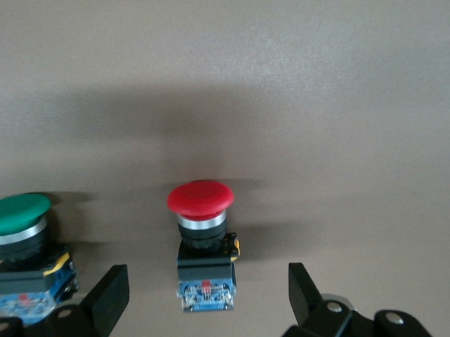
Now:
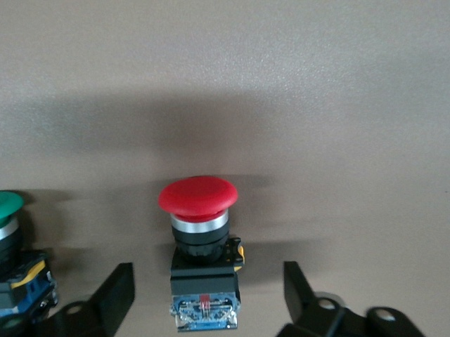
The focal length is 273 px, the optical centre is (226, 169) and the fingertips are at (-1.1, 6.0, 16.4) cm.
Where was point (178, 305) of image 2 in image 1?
[183, 289]
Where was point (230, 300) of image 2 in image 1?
[227, 285]
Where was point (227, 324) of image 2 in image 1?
[225, 305]
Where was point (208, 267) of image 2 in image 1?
[209, 258]
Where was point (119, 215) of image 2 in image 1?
[132, 213]
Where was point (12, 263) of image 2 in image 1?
[42, 255]
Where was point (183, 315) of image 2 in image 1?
[188, 298]
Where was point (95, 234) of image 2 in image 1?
[111, 230]
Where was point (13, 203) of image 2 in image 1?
[42, 205]
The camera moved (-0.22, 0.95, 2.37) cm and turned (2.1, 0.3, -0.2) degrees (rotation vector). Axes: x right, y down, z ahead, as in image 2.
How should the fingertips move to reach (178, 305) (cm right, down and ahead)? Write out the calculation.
In image 1: (183, 289)
Lens distortion: small
With the camera's turn undone = (183, 289) rotated by (-2.1, -0.3, 0.2) degrees = (180, 301)
Parallax in y = 301 - 305 = -4 px, too small to triangulate
Depth ~ 14.4 cm
Right of the camera = (x - centre x) * depth / focal length = (178 - 226) * 14.4 / 273 = -2.5 cm
Down from the camera = (y - centre y) * depth / focal length = (305 - 169) * 14.4 / 273 = 7.2 cm
From the fingertips = (right, down, depth) - fingertips = (-2.5, 7.2, 14.4) - (-1.1, 6.0, 16.4) = (-1.4, 1.2, -2.0) cm
Between the fingers? yes
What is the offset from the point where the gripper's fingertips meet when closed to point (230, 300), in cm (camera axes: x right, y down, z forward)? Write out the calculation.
In image 1: (227, 285)
Lens distortion: small
With the camera's turn undone = (227, 285) rotated by (-2.1, -0.3, 0.2) degrees = (225, 297)
Parallax in x = 225 - 230 = -5 px, too small to triangulate
Depth ~ 14.4 cm
Right of the camera = (x - centre x) * depth / focal length = (230 - 226) * 14.4 / 273 = 0.2 cm
Down from the camera = (y - centre y) * depth / focal length = (300 - 169) * 14.4 / 273 = 6.9 cm
From the fingertips = (right, down, depth) - fingertips = (0.2, 6.9, 14.4) - (-1.1, 6.0, 16.4) = (1.3, 0.9, -2.0) cm
Between the fingers? yes
